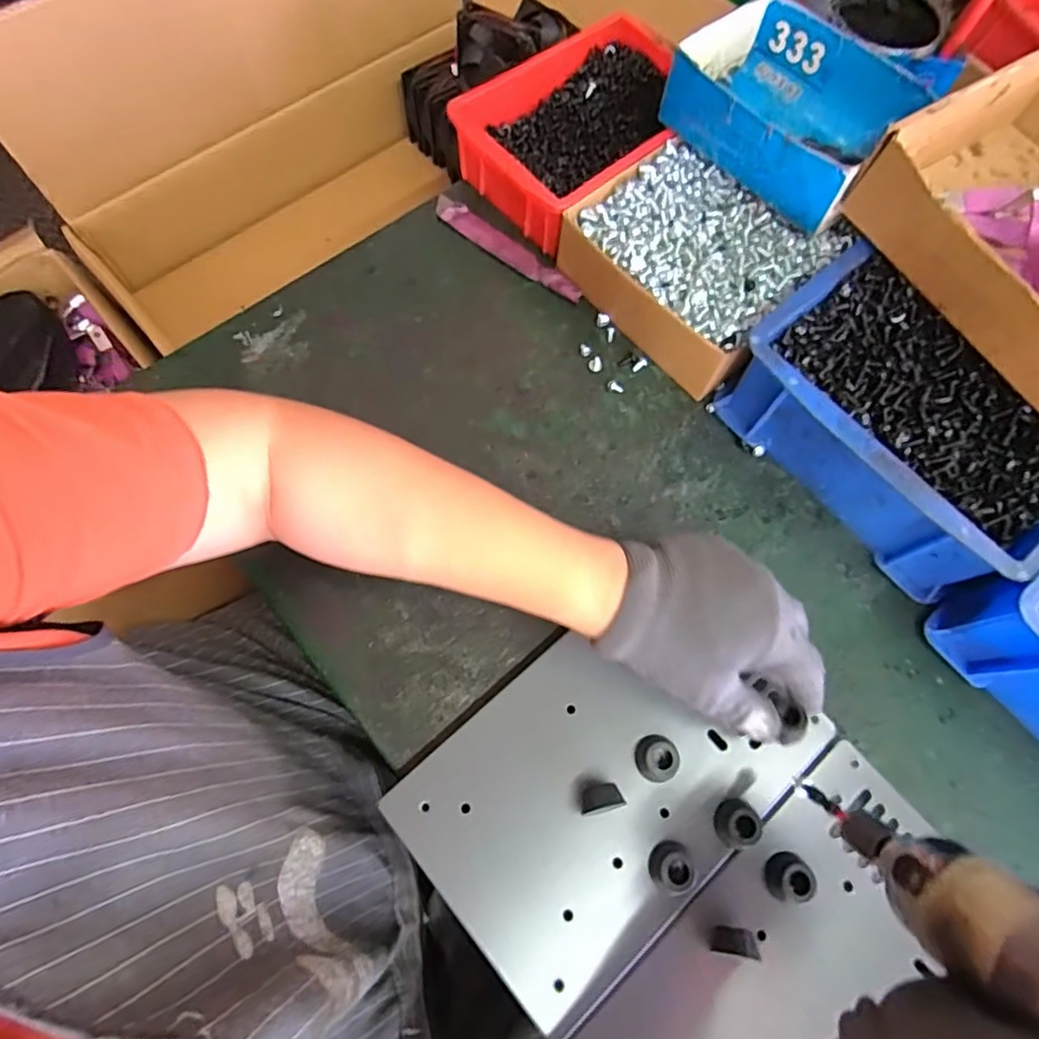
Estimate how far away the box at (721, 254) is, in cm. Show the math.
Edges: (842, 224), (686, 393)
Actual size ≈ 17.1 cm
Size in the image = √((842 - 686)² + (393 - 224)²) = 230 px
Focal length ≈ 600 px
Distance = focal length · actual size / size in the image = 600 · 17.1 / 230 = 44.6 cm
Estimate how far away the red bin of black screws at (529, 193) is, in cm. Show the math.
Edges: (649, 29), (485, 199)
Actual size ≈ 19.5 cm
Size in the image = √((649 - 485)² + (199 - 29)²) = 236 px
Distance = focal length · actual size / size in the image = 600 · 19.5 / 236 = 49.6 cm
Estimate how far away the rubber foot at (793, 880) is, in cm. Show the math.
Edges: (763, 877), (815, 877)
Actual size ≈ 2.8 cm
Size in the image = 815 - 763 = 52 px
Distance = focal length · actual size / size in the image = 600 · 2.8 / 52 = 32.3 cm
